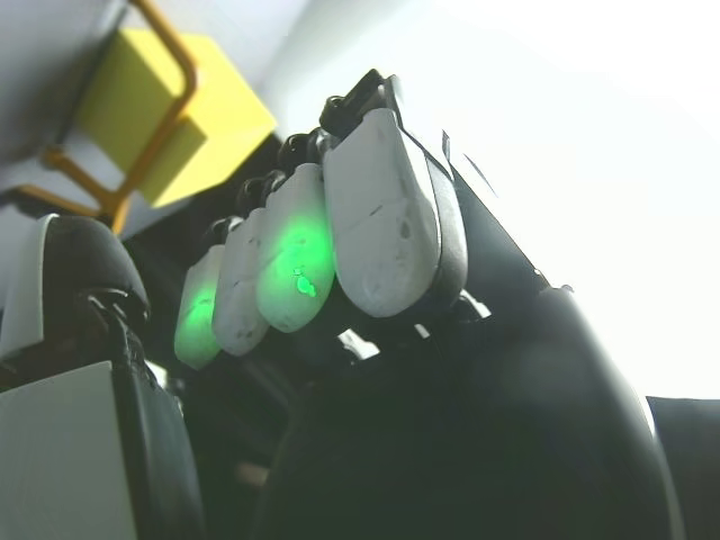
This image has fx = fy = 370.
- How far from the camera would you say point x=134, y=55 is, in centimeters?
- 31.4 cm
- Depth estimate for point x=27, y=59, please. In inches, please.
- 10.5 in
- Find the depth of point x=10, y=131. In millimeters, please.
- 314 mm
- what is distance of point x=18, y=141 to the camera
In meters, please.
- 0.333 m
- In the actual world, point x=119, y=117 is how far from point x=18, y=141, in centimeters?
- 9.4 cm
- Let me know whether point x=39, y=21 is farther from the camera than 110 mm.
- Yep
